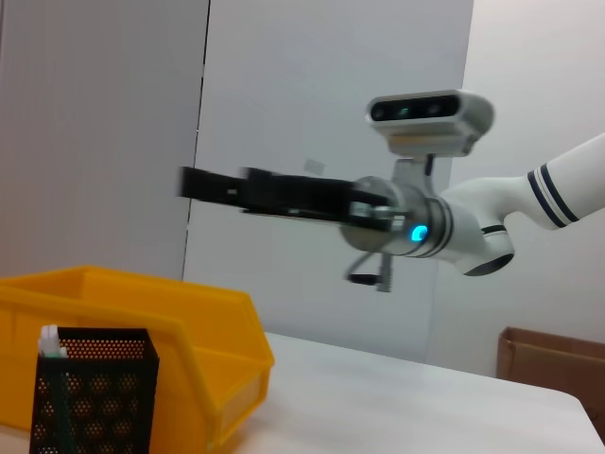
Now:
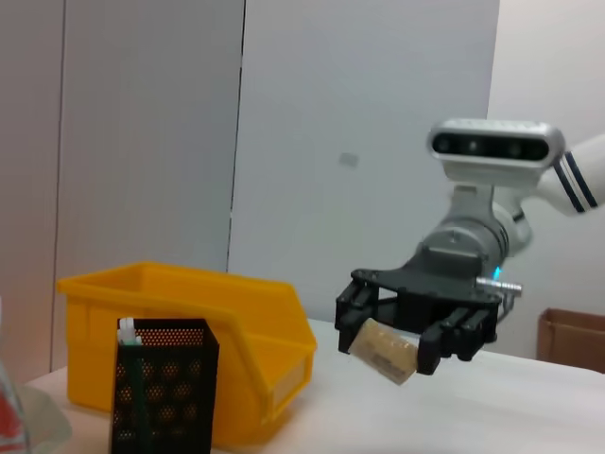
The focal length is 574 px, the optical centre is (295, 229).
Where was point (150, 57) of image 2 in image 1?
[102, 45]
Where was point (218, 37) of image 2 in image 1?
[179, 32]
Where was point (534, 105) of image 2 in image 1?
[497, 126]
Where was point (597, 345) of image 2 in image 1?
[556, 365]
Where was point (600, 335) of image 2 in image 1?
[559, 355]
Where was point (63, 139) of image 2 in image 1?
out of view
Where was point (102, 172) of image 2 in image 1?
[42, 166]
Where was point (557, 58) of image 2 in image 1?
[520, 80]
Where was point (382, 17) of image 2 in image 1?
[351, 20]
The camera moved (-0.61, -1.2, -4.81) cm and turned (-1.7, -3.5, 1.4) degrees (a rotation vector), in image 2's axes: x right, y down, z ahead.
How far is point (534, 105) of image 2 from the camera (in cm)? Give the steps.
Same point in image 1: (497, 126)
Lens distortion: small
With the camera's turn undone = (497, 126) rotated by (1.7, 3.5, -1.4) degrees = (536, 100)
Disparity in y = 100 − 105 = -5 px, too small to triangulate
Estimated depth ≈ 258.7 cm
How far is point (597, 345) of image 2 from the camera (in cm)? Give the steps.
Same point in image 1: (556, 365)
Lens distortion: small
With the camera's turn undone = (556, 365) rotated by (1.7, 3.5, -1.4) degrees = (601, 344)
Disparity in x = 601 − 597 = 4 px, too small to triangulate
Estimated depth ≈ 236.8 cm
